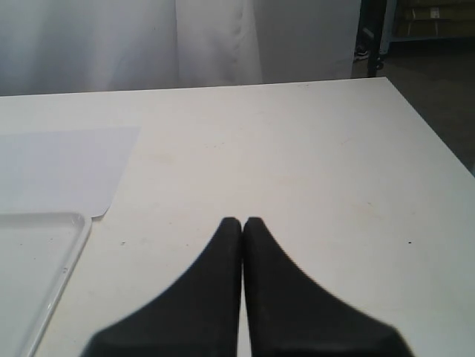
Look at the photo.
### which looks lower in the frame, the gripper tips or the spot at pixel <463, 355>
The spot at pixel <463, 355> is lower in the frame.

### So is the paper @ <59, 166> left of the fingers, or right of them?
Left, no doubt.

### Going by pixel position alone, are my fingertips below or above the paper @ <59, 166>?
The fingertips appear below the paper @ <59, 166> in the picture.

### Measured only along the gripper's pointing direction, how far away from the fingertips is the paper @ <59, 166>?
Looks like 35.2 centimeters.

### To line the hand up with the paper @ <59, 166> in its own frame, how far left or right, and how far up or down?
Go 22.9 centimeters left and 9.9 centimeters down.

